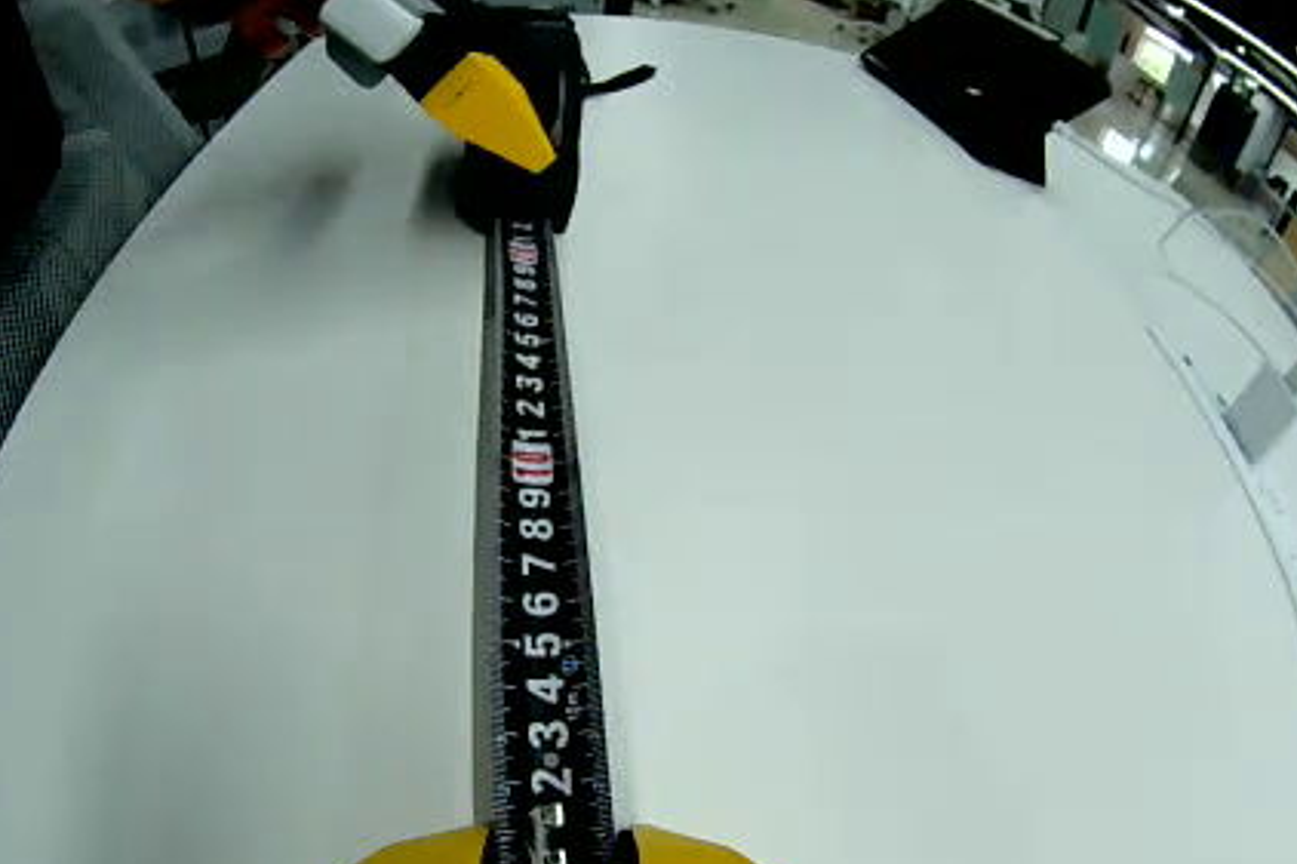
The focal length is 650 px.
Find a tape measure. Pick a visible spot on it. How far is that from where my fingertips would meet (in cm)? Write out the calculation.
Where the fingertips would meet: at (581, 805), depth ≈ 12.5 cm
Tape measure: at (542, 665), depth ≈ 12.8 cm
Forward = object depth - fingertip depth = 12.8 - 12.5 = 0.3 cm
Right of the fingertips ≈ -0.8 cm
Down from the fingertips ≈ -3.0 cm
Total distance = sqrt(forward^2 + right^2 + down^2) = sqrt(0.3^2 + (-0.8)^2 + (-3.0)^2) = 3.1 cm
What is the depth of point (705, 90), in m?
0.364
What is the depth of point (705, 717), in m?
0.144
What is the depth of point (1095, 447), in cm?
20.7
